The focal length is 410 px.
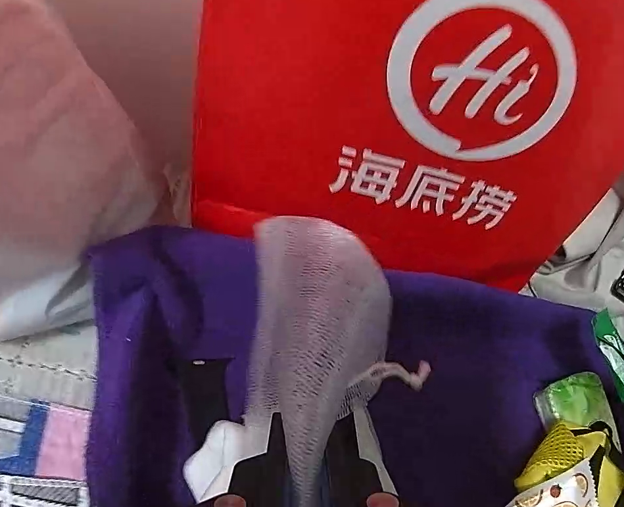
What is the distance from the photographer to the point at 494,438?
206mm

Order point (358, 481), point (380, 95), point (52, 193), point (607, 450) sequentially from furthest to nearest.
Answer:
point (607, 450) > point (380, 95) > point (52, 193) > point (358, 481)

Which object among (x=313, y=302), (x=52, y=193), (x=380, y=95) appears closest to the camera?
(x=313, y=302)

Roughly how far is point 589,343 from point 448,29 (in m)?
0.244

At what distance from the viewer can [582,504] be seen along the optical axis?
0.154 meters

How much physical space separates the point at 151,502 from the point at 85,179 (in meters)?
0.135

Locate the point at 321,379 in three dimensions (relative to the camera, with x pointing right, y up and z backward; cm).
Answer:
(0.2, -3.1, -9.7)

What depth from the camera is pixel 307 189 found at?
7.64 inches

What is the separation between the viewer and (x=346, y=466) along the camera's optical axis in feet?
0.278

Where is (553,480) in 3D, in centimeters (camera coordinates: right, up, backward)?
(13.3, -11.5, -16.3)

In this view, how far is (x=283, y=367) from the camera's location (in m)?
0.100

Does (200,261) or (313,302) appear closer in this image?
(313,302)

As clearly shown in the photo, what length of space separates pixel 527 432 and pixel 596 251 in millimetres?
147

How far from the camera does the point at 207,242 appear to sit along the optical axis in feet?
0.664

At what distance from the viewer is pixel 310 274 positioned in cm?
11.3

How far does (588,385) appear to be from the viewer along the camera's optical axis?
21.8 centimetres

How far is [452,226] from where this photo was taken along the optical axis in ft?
0.688

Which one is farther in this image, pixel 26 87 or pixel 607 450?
pixel 607 450

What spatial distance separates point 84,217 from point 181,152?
0.069m

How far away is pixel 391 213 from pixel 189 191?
0.107 metres

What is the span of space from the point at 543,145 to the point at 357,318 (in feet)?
0.448

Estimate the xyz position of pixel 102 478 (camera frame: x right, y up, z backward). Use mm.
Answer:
(-78, -80, -118)

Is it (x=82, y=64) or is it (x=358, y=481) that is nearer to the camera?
(x=358, y=481)
